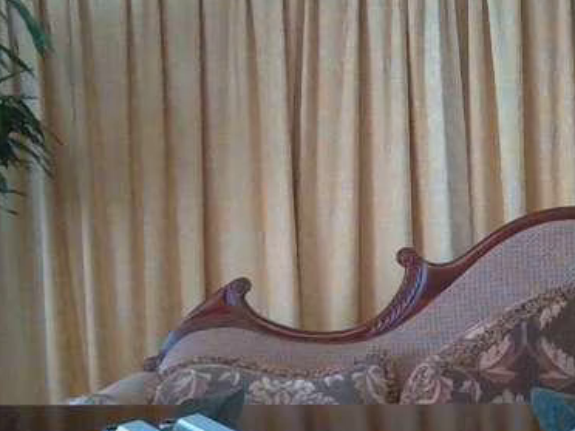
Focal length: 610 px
[request] How far from the camera would you say the point at (360, 22) is in meters? Tell me briefly.
[reply] Roughly 2.51 meters from the viewpoint.
[request] Tell me if the point at (214, 281) is beyond 1.4 meters from the camera.
[reply] Yes
[request] What's the distance to the point at (364, 207) from the camera position in meters? Answer in a sentence.
[reply] It's about 2.48 meters away.
[request] Find the depth of the point at (62, 149). Give it in meters. Answer in a sentence.
[reply] It's about 2.79 meters away.
[request] The point at (224, 11): less than 5 meters from camera?
[reply] Yes
